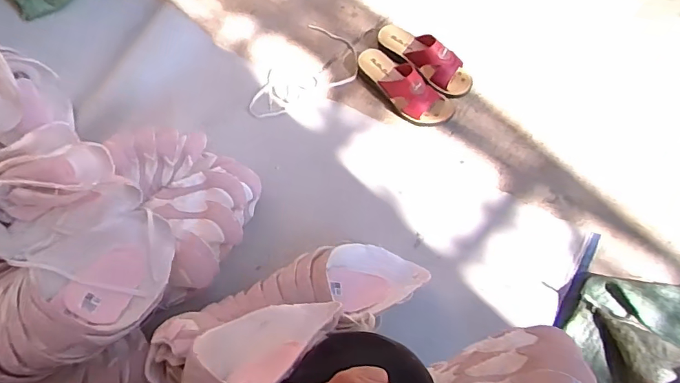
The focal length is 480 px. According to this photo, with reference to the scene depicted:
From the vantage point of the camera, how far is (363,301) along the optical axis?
814 mm

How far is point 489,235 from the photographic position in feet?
3.029

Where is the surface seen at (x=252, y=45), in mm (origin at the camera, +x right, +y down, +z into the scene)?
(-197, -328, 1087)

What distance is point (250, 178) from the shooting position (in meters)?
0.876

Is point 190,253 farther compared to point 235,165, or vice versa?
point 235,165

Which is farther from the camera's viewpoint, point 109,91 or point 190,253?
point 109,91

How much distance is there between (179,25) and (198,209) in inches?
18.70

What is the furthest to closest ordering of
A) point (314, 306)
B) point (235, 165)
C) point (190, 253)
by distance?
point (235, 165)
point (190, 253)
point (314, 306)

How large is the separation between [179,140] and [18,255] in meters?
0.301

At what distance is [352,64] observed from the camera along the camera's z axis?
3.517 ft

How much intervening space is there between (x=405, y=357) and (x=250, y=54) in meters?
0.830

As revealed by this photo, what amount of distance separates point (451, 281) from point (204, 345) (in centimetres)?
46.0

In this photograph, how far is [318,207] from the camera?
2.967 feet

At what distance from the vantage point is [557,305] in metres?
0.880

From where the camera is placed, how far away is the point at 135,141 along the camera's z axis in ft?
2.663

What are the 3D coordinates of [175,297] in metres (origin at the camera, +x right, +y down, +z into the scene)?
(-0.278, 0.178, 0.818)

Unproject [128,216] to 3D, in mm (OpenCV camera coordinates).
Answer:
(-316, 38, 723)

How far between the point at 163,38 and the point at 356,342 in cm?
84.1

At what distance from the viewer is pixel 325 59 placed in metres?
1.078

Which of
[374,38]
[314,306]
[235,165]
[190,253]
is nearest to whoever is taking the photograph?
[314,306]

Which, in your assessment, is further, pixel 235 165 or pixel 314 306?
pixel 235 165

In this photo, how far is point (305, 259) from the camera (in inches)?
30.49

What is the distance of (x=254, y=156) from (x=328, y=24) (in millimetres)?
371
